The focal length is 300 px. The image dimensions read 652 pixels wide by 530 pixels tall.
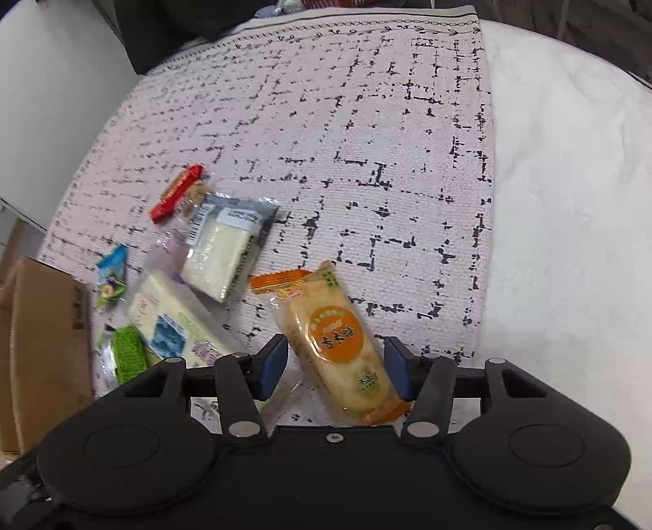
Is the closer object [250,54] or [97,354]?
[97,354]

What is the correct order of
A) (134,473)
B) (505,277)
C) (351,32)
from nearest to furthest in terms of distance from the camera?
(134,473) → (505,277) → (351,32)

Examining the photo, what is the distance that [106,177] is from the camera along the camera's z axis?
33.4 centimetres

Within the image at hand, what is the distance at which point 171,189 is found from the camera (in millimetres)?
256

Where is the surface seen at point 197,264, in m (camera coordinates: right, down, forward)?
(-0.096, -0.003, 0.199)

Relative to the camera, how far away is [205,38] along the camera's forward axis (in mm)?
382

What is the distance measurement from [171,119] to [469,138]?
14.23 inches

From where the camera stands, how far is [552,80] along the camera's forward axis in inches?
8.42

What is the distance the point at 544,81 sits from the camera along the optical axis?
0.215 meters

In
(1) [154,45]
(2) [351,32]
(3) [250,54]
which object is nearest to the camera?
(2) [351,32]

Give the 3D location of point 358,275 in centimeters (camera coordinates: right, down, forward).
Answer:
(1.5, 0.4, 18.7)

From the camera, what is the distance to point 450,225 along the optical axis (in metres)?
0.186

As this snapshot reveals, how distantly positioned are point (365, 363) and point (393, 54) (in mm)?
302

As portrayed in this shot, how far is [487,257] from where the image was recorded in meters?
0.173

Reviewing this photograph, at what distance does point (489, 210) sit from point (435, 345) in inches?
3.79

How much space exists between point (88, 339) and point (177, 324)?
0.191 metres

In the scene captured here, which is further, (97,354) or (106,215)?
(106,215)

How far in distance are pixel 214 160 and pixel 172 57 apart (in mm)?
392

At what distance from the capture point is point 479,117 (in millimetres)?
207

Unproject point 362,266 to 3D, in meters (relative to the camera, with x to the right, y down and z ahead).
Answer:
(0.017, -0.002, 0.189)

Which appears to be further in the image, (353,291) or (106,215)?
(106,215)

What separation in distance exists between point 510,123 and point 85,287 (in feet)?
1.513

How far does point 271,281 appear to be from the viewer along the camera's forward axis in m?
0.168
